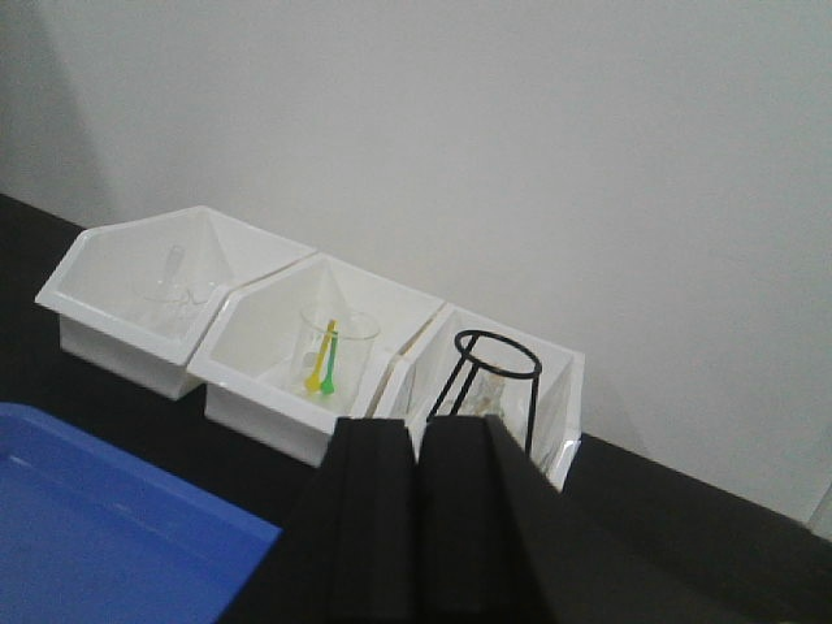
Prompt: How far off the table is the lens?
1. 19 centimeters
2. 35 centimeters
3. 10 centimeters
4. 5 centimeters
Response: 2

